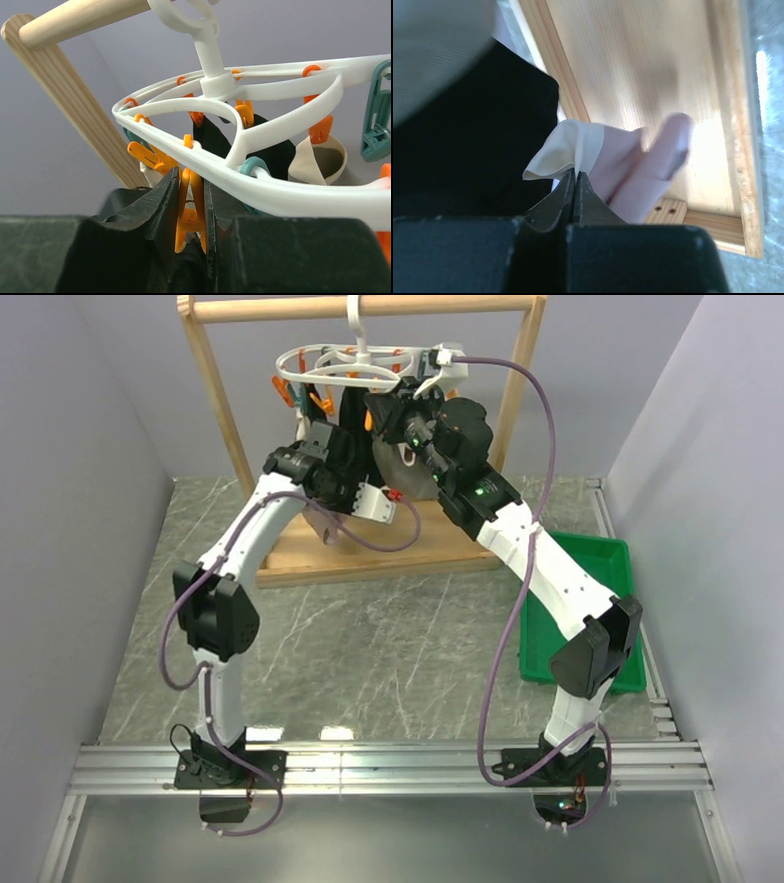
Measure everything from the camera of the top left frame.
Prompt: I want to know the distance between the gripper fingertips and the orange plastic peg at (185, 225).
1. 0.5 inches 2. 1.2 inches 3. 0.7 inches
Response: 2. 1.2 inches

